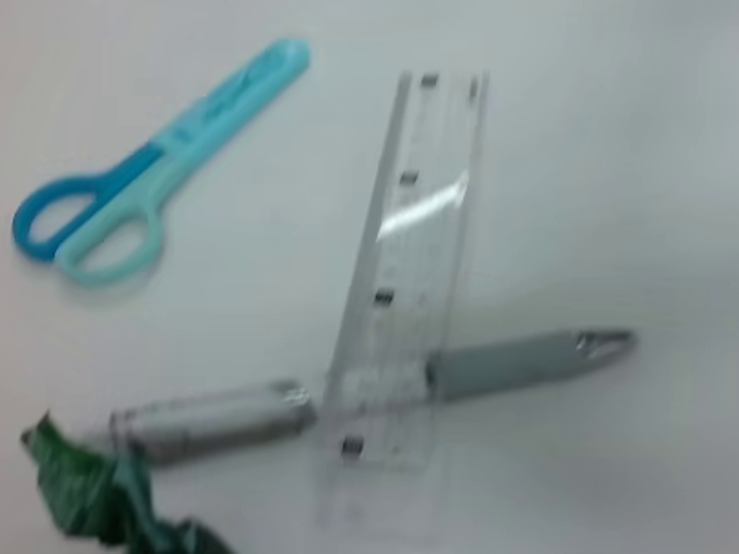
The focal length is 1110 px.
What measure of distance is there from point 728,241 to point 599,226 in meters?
0.035

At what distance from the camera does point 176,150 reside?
35.5 centimetres

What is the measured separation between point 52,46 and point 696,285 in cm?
24.6

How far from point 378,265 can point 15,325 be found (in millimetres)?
109

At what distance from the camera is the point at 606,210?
1.084ft

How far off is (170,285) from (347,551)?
0.333 ft

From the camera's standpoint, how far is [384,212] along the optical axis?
0.339m

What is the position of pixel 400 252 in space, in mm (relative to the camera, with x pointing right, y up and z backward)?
(9, 7, -329)

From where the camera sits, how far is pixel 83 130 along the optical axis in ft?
1.240

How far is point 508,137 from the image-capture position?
354mm

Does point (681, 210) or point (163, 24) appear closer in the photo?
point (681, 210)

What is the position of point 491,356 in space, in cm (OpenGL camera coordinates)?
(3.2, -2.1, -29.6)

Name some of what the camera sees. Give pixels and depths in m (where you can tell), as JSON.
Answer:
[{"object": "grey pen", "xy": [214, 420], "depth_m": 0.287}, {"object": "clear ruler", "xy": [404, 272]}]

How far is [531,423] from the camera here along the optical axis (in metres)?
0.289

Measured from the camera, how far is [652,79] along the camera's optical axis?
0.363m

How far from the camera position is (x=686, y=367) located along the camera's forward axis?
0.295 metres

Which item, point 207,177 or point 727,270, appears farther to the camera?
point 207,177

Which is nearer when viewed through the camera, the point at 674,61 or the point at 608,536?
the point at 608,536
